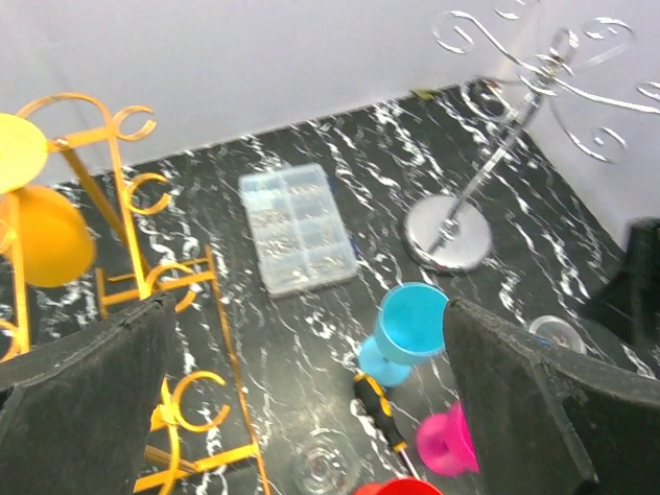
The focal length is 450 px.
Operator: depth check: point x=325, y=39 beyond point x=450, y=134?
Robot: No
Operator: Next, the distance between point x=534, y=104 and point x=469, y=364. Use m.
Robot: Approx. 0.443 metres
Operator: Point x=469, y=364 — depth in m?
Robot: Approx. 0.127 metres
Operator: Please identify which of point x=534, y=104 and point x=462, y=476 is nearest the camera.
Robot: Point x=534, y=104
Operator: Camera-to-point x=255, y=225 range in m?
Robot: Approx. 0.675 metres
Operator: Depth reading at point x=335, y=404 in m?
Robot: Approx. 0.594 metres
